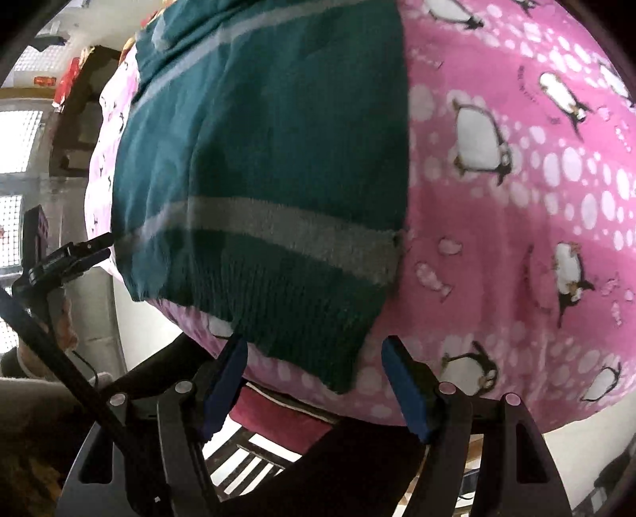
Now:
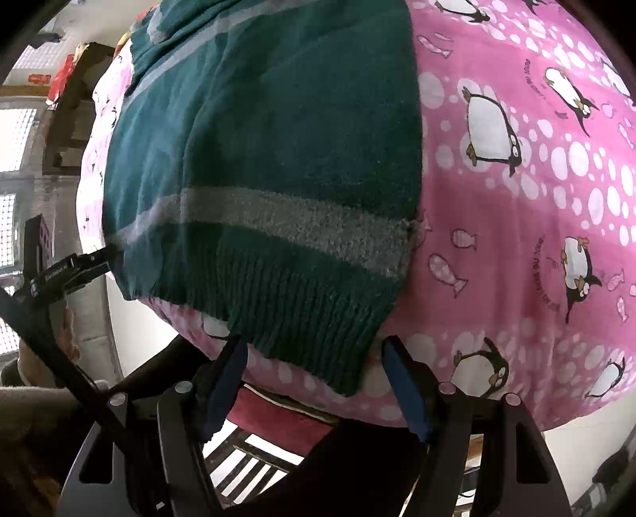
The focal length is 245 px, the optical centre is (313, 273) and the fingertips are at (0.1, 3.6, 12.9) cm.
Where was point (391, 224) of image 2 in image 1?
[379, 234]
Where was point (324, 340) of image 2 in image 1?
[319, 341]
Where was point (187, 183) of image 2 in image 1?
[193, 191]
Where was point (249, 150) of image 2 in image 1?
[251, 163]
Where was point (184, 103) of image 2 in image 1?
[189, 114]
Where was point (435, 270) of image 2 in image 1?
[421, 276]
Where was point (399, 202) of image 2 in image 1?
[386, 214]
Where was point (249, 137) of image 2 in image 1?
[251, 149]
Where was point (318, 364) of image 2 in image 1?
[313, 364]
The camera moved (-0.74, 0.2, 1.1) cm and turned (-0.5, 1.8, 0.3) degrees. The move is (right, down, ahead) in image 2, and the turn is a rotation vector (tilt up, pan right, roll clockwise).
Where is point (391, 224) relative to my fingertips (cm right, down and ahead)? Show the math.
Same point in image 1: (379, 234)
Lens distortion: too large to triangulate
Depth ≈ 11.5 cm
Right of the camera ≈ 3.9 cm
Down from the camera ≈ -2.4 cm
Offset = (right, down, depth) - fingertips = (3.9, -2.4, 11.5) - (0.1, 3.6, 12.9) = (3.8, -6.0, -1.4) cm
Between the fingers? no
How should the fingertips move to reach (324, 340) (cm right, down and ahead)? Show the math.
Same point in image 1: (319, 341)
Lens distortion: too large to triangulate
Depth ≈ 13.8 cm
Right of the camera = (x - centre x) · depth / focal length = (324 - 313) · 13.8 / 245 = 0.6 cm
Down from the camera = (y - centre y) · depth / focal length = (340 - 273) · 13.8 / 245 = 3.8 cm
Offset = (right, down, depth) - fingertips = (0.6, 3.8, 13.8) - (0.1, 3.6, 12.9) = (0.5, 0.2, 0.9) cm
Between the fingers? maybe
